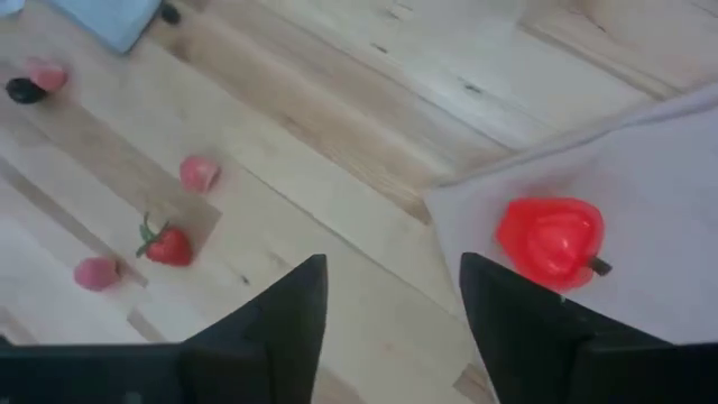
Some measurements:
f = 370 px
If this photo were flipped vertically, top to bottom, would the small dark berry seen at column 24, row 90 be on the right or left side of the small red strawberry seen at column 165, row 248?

left

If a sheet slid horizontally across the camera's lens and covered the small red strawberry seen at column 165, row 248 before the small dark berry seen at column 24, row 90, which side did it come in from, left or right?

right

